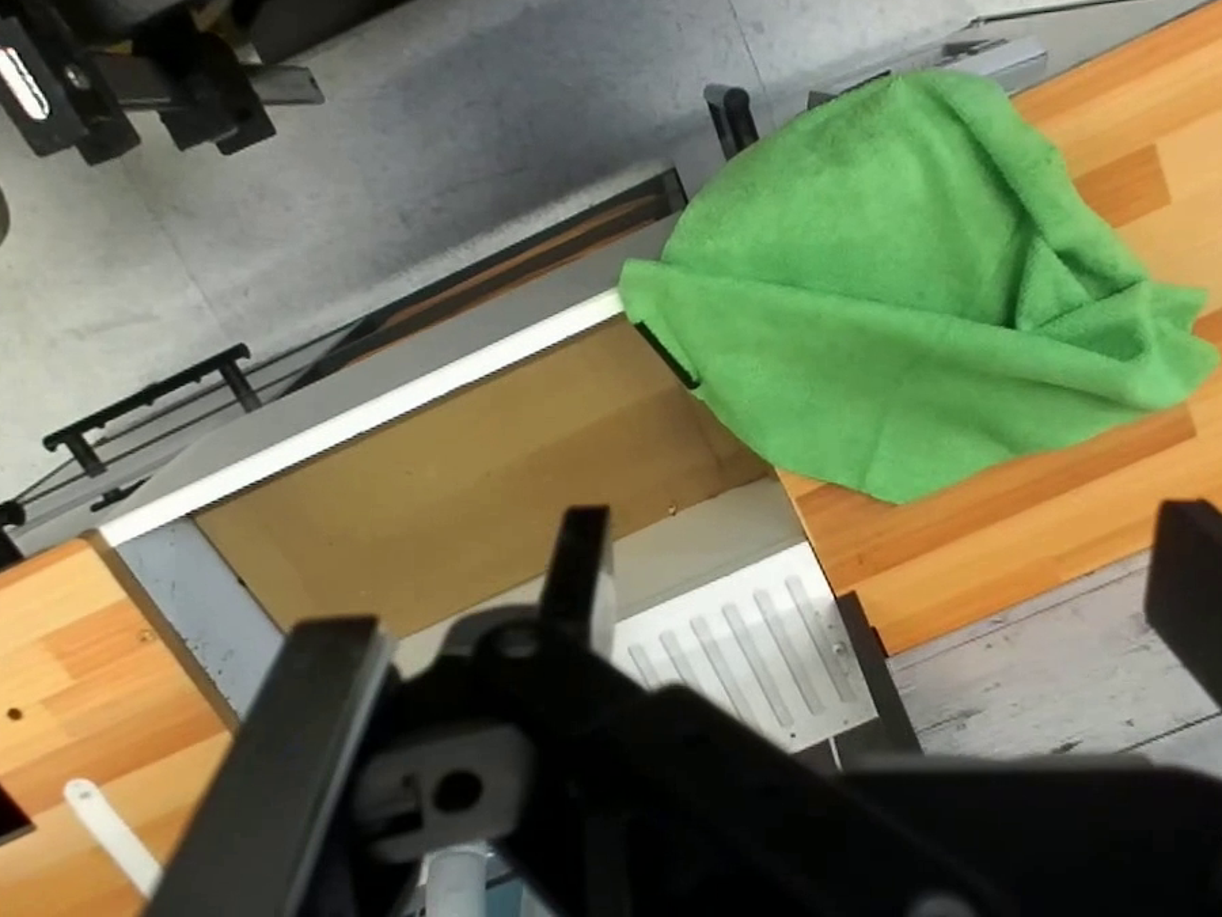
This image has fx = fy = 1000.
The physical width of the green cloth at x=909, y=314 comes out to 20.0cm.
